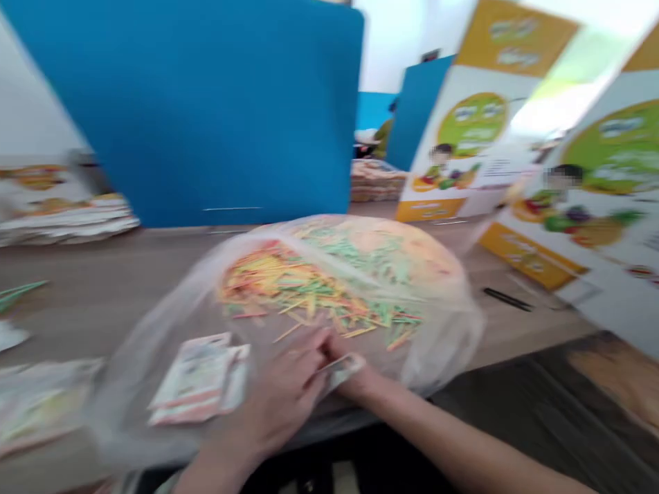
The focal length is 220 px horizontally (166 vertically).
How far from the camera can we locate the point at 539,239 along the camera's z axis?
1.591ft

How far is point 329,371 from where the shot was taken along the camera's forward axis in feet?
0.91

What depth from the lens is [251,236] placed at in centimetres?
51.7

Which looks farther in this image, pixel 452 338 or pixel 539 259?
pixel 539 259

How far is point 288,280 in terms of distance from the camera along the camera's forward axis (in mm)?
470

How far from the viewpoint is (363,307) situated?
426 mm

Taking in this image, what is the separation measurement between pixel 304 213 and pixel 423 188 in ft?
1.27

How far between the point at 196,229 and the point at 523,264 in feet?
3.12

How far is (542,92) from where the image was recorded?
113.4 centimetres

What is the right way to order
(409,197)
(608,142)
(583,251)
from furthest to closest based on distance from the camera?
1. (409,197)
2. (583,251)
3. (608,142)

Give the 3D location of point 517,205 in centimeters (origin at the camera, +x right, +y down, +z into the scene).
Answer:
(50.2, -14.7, 53.2)

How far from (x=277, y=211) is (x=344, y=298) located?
0.41 m

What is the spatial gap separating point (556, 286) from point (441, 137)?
0.57 meters

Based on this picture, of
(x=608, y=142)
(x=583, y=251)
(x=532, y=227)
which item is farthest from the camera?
(x=532, y=227)

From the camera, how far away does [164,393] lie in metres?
0.31

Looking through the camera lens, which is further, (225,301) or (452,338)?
(225,301)

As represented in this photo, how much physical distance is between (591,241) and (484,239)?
238mm

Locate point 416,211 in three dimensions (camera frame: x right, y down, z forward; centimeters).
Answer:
(30.8, -16.4, 73.4)

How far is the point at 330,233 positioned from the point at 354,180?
1.347 ft

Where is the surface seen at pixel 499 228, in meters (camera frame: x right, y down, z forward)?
(0.492, -0.072, 0.582)

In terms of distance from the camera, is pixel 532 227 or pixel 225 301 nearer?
pixel 225 301

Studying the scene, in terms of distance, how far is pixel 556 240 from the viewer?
17.72 inches

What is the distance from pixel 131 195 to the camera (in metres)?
0.69
